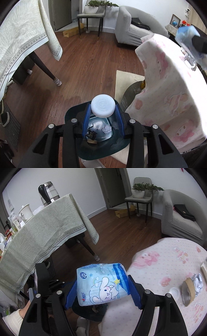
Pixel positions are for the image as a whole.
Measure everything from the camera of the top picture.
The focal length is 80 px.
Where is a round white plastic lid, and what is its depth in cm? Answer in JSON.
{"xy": [103, 107], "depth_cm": 12.1}
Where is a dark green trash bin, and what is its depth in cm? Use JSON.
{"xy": [72, 112], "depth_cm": 29.9}
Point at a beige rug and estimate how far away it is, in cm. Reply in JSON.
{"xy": [124, 82], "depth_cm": 71.6}
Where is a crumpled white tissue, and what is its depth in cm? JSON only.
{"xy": [107, 129], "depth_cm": 46.2}
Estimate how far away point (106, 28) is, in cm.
130.2
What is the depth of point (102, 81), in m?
0.706
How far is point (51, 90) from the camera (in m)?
0.607
